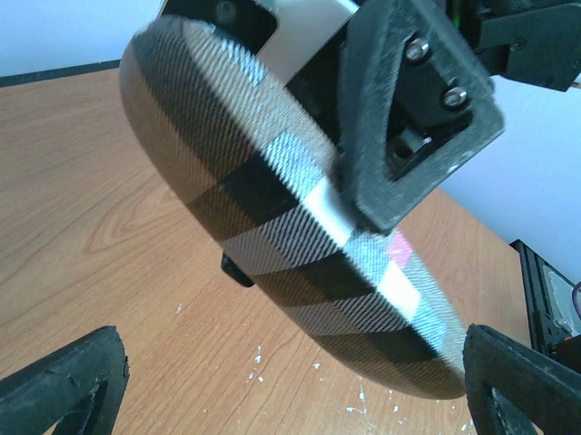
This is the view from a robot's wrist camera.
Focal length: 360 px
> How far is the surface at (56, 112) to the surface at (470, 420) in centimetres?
approximately 54.7cm
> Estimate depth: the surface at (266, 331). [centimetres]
approximately 32.6cm
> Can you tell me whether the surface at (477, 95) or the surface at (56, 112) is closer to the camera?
the surface at (477, 95)
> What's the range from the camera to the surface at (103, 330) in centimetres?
approximately 8.8cm
